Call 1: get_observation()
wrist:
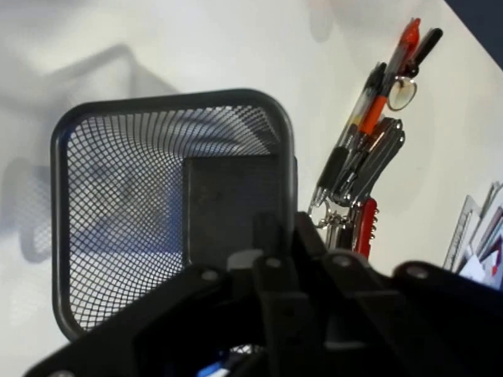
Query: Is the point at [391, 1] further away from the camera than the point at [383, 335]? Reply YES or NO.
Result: YES
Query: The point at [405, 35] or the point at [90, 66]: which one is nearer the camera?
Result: The point at [90, 66] is nearer.
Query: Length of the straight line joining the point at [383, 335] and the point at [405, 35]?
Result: My estimate is 394 millimeters.
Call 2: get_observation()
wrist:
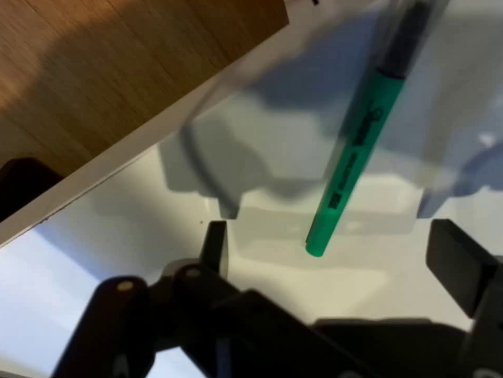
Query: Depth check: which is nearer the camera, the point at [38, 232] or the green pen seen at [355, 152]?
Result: The green pen seen at [355, 152] is closer.
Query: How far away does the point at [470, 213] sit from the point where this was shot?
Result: Roughly 177 millimeters from the viewpoint.
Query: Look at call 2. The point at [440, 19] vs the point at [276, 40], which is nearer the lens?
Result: Going with the point at [440, 19].
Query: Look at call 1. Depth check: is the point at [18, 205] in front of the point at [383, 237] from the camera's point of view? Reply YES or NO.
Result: YES
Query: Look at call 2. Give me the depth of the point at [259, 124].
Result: About 146 millimeters.
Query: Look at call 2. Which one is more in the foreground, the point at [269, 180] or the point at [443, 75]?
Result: The point at [443, 75] is nearer.
